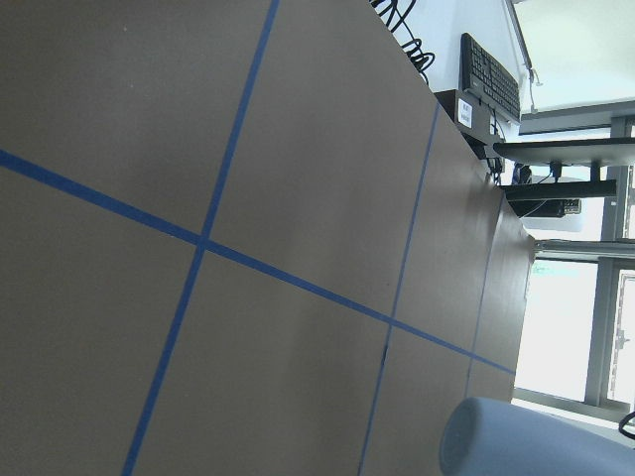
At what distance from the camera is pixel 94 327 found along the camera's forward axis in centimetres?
35.3

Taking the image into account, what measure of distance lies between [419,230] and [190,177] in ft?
1.544

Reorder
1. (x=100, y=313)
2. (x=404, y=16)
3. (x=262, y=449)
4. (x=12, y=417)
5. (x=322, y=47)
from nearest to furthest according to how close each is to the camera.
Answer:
(x=12, y=417) → (x=100, y=313) → (x=262, y=449) → (x=322, y=47) → (x=404, y=16)

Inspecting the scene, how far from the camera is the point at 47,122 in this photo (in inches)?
12.58

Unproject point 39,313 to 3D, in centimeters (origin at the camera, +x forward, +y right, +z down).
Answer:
(32.1, -19.5, 5.2)

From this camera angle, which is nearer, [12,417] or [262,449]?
[12,417]

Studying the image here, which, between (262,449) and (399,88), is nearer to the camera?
(262,449)

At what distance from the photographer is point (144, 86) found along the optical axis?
37.5 cm

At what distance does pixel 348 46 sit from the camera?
0.597 meters

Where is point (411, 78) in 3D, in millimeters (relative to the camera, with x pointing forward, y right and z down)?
(736, 150, -258)

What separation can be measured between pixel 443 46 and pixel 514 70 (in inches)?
22.34

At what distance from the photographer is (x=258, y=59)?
473 millimetres

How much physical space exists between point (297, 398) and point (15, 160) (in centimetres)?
38.8

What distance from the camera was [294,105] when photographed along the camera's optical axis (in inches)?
20.47

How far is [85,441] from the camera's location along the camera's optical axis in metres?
0.352

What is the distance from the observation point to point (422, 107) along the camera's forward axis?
2.524ft

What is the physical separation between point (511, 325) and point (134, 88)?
1.167m

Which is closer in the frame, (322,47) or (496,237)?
(322,47)

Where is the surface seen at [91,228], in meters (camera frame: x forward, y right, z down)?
(0.348, -0.170, -0.009)

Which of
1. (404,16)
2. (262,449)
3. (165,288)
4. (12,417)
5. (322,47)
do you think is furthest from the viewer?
(404,16)

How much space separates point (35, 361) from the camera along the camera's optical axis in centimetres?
32.1

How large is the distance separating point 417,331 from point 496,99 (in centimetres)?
80.7

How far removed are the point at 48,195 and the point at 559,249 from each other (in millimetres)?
1369
